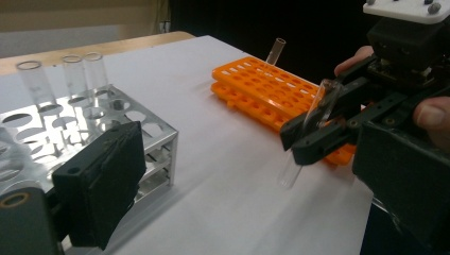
What is the real-world size of the test tube at (32, 73) at its longest?
(1) 3.6 inches
(2) 2.3 inches
(3) 5.7 inches
(4) 1.4 inches
(4)
quick check: the test tube at (32, 73) or the orange plastic rack closer to cam?
(1) the test tube
(2) the orange plastic rack
(1)
